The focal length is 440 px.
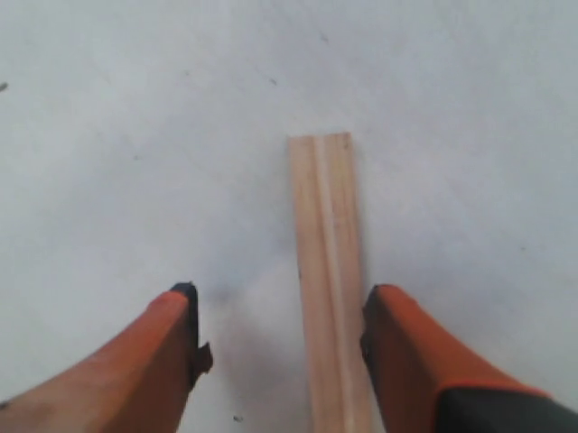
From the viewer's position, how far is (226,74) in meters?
0.130

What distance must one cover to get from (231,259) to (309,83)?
5.8cm

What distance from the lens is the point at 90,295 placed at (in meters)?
0.140

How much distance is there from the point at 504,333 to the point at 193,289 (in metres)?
0.096

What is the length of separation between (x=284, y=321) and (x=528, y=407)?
0.082 m

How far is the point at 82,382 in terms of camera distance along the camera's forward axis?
70mm

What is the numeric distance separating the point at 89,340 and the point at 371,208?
0.098m

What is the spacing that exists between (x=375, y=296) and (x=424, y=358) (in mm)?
29

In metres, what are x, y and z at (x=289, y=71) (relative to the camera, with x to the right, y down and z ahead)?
(0.001, -0.037, 0.130)

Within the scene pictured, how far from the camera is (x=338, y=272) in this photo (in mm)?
135

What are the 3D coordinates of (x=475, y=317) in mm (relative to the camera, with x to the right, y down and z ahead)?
(57, 36, 137)

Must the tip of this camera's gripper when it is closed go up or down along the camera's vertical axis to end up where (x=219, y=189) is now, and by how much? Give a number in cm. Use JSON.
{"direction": "up", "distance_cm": 3.4}

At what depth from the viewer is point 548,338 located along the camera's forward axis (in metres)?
0.138

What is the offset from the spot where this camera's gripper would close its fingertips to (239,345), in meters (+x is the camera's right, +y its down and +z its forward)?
(-0.015, 0.015, 0.020)

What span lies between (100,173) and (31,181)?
22 millimetres

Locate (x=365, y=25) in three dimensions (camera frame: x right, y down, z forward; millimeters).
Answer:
(22, -49, 127)

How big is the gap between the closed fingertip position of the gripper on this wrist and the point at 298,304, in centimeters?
1.9

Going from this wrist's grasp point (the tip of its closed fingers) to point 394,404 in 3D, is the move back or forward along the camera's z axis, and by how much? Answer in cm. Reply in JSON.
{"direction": "back", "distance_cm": 2.3}

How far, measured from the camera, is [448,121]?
130mm

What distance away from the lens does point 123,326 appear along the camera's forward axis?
0.141m

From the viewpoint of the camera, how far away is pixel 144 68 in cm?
13.1

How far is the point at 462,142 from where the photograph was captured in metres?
0.130
